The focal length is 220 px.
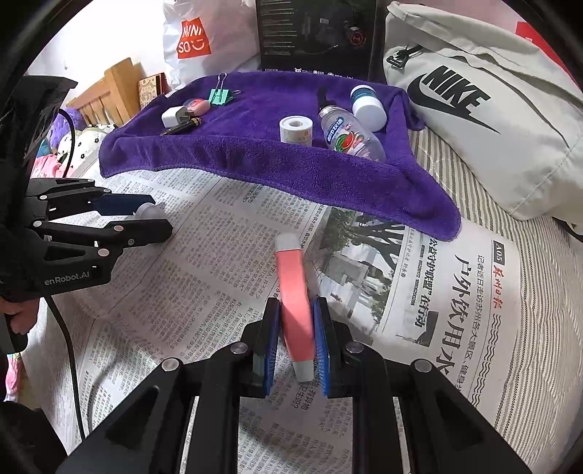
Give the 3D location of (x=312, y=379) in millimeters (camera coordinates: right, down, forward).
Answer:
(9, 68, 102)

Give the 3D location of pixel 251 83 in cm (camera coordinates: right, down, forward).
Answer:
(-7.1, -25.9, 27.8)

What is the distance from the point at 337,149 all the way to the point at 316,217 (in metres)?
0.064

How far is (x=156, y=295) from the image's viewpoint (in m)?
0.129

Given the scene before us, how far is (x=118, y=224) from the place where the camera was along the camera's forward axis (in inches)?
4.35

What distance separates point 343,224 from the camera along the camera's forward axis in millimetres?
154

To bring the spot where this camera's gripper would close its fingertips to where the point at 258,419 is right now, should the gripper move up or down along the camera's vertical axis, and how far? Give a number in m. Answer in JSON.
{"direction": "down", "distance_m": 0.050}

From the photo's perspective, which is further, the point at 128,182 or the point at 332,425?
the point at 128,182

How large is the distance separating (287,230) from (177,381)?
117mm

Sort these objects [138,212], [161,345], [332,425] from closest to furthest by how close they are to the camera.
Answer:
1. [332,425]
2. [161,345]
3. [138,212]

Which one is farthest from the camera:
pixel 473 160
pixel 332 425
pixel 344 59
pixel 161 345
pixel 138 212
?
pixel 344 59

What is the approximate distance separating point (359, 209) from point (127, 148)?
26.5 cm

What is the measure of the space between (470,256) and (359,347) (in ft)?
0.408

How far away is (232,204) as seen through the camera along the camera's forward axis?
168 mm

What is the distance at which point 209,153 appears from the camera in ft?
0.551

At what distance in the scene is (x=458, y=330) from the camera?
4.26 inches

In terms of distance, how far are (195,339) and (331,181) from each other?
0.445 feet

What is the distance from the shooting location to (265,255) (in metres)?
0.145

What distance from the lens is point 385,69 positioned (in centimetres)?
24.6

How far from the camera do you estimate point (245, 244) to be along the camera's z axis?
0.149 metres

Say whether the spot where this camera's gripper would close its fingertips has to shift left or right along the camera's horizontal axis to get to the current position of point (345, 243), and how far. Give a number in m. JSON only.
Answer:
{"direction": "right", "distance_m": 0.032}

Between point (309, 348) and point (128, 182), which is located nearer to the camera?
point (309, 348)

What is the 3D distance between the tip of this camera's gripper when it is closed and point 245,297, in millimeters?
32

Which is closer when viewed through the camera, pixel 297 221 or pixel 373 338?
pixel 373 338

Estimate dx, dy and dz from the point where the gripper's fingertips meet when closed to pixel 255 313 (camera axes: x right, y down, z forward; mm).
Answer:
(-25, 1, -5)

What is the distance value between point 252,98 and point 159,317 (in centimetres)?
30.7

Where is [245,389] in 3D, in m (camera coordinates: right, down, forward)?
(-0.017, 0.049, 0.065)
